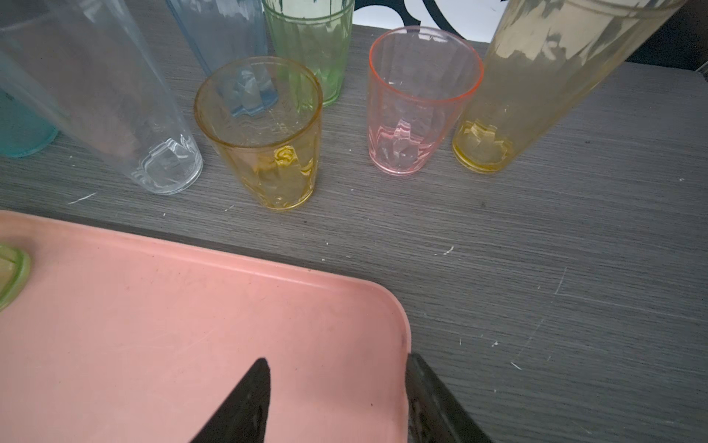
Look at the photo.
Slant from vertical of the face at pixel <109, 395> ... 90°
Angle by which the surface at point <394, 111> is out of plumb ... 6°
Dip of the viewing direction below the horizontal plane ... 63°
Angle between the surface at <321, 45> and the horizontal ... 84°
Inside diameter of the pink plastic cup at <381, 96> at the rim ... 7.5 centimeters
